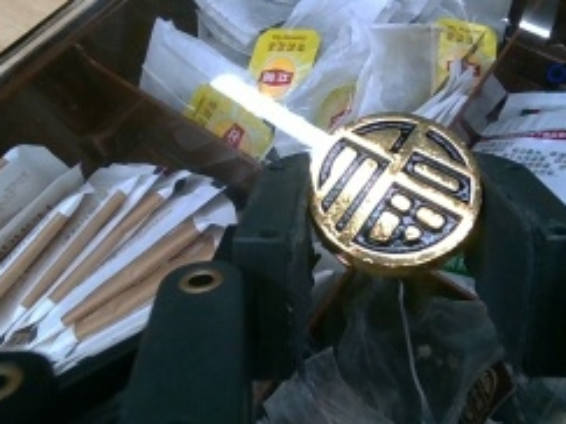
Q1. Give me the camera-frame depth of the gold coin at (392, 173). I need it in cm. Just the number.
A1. 9.1

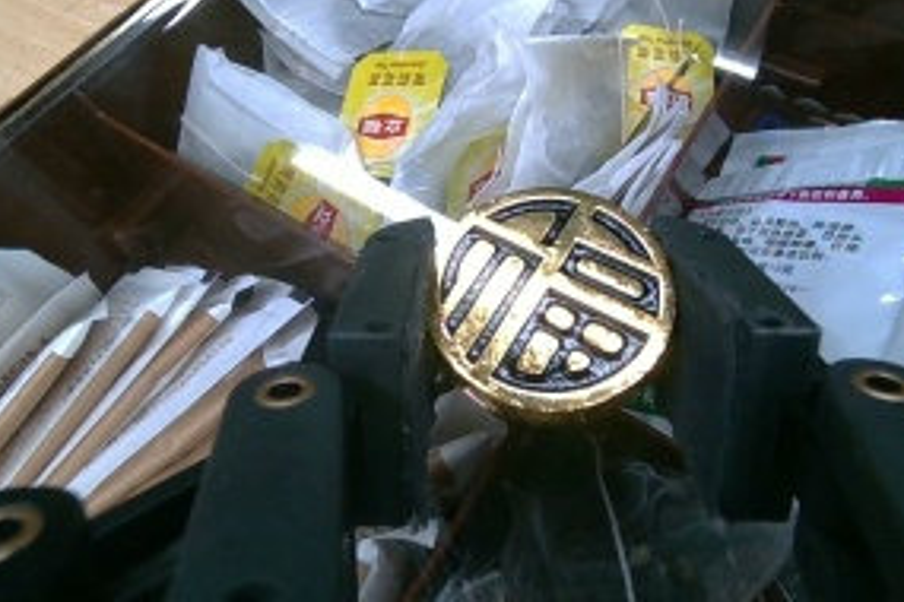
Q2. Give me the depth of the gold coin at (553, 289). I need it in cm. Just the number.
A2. 8.6

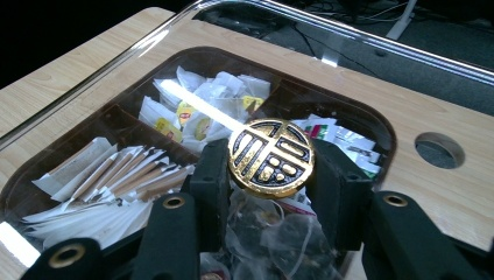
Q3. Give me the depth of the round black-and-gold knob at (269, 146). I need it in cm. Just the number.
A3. 9.3

